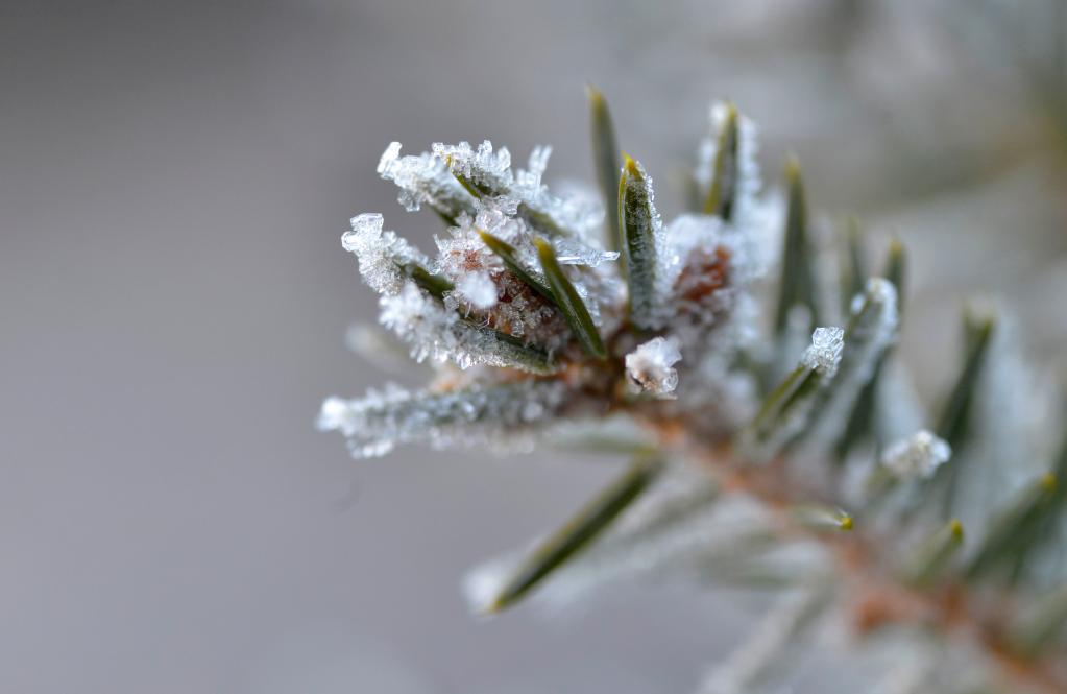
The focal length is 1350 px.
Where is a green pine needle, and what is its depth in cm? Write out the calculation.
Position in the image: (871, 388)
Endpoints: (843, 459), (894, 239)
Size in pixels = √((894 − 843)² + (459 − 239)²) = 226 px
Actual size ≈ 1.3 cm
Depth = focal length × actual size / size in pixels = 1350 × 1.3 / 226 = 7.8 cm
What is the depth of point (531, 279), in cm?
6.2
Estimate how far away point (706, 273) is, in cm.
6.9
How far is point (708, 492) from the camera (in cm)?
7.9
